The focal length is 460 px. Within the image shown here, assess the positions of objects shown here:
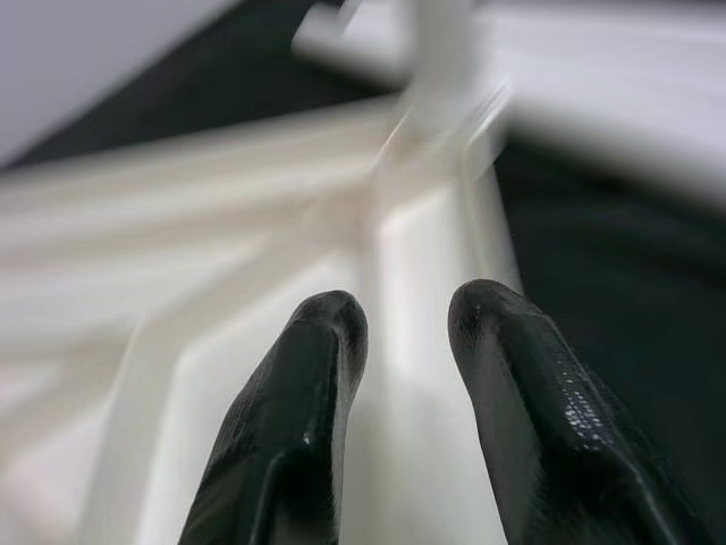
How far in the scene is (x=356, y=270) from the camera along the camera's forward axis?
184mm

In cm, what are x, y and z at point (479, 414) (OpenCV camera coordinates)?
(2.1, 2.7, 8.5)

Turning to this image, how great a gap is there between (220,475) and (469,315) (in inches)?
2.00

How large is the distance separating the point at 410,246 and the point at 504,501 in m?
0.120

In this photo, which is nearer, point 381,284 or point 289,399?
point 289,399

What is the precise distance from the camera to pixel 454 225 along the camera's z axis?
0.594 feet

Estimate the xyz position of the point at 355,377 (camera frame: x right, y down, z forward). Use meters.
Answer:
(-0.002, 0.021, 0.086)

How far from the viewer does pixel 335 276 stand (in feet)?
0.607

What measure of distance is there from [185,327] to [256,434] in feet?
0.458

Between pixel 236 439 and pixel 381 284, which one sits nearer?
pixel 236 439

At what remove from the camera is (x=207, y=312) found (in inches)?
7.38

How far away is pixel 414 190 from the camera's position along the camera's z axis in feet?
0.639

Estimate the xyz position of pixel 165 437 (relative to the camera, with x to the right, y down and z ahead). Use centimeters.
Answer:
(-7.3, 6.1, 16.2)

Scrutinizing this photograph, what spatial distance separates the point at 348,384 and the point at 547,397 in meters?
0.032

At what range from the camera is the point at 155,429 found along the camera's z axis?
164mm

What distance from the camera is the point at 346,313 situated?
8.5 cm

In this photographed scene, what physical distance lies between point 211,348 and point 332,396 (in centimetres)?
13.0

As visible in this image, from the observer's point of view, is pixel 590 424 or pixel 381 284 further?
pixel 381 284

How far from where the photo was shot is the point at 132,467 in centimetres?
15.8

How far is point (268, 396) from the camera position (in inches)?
2.49
